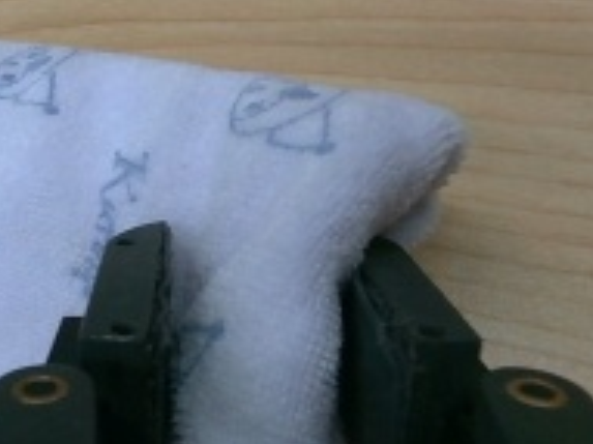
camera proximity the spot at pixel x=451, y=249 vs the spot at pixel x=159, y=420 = The spot at pixel x=159, y=420.
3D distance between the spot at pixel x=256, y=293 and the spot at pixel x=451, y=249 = 5 centimeters.
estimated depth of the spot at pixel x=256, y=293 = 8 centimeters.
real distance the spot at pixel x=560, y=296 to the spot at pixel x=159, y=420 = 7 centimeters.
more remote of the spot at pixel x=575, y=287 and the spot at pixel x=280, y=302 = The spot at pixel x=575, y=287.
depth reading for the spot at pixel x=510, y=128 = 13 centimeters.
